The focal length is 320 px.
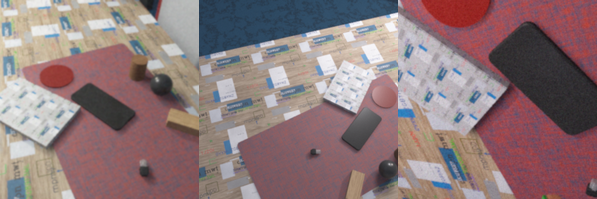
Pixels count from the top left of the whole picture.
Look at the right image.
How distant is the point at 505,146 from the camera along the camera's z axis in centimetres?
50.3

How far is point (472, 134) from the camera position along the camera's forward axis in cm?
51.4

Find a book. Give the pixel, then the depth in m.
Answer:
(433, 70), 0.435 m

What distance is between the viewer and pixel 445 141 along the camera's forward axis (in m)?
0.552

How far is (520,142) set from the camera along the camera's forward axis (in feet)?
1.595

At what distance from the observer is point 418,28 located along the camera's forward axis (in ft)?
1.309

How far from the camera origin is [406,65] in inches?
17.54

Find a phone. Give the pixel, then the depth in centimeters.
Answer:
(552, 80), 39.0 centimeters

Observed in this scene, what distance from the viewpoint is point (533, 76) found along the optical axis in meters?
0.395

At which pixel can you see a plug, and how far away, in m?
(593, 188), 0.476 m
